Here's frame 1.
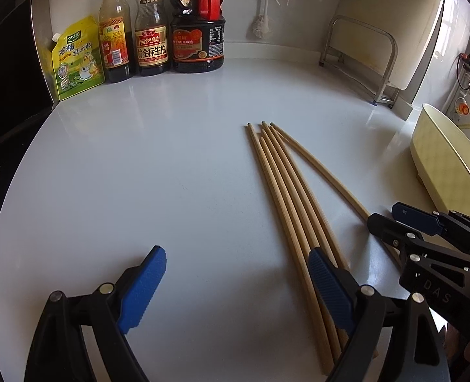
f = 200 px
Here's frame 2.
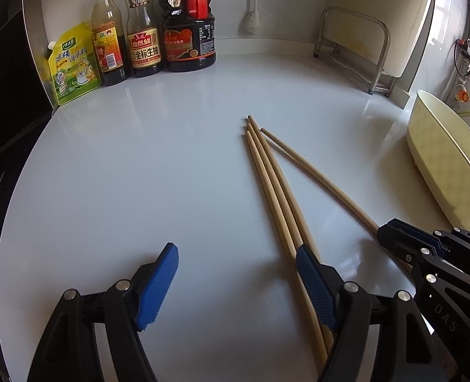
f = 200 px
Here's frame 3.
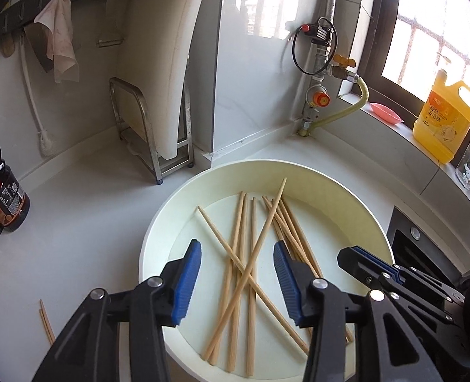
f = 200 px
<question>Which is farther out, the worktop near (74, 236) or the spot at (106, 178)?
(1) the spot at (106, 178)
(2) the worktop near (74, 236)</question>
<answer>1</answer>
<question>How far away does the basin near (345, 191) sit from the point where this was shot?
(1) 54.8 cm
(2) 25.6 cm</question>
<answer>2</answer>
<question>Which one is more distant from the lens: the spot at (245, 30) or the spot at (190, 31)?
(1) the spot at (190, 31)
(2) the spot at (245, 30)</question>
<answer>2</answer>
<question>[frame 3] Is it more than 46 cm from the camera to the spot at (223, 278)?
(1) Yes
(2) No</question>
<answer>2</answer>
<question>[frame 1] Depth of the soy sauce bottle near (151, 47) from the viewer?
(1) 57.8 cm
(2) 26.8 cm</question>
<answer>2</answer>
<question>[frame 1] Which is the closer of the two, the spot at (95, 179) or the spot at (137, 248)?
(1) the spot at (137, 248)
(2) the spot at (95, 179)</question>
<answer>1</answer>
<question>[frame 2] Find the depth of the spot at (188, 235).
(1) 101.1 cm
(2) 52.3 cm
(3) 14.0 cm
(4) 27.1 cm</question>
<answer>3</answer>
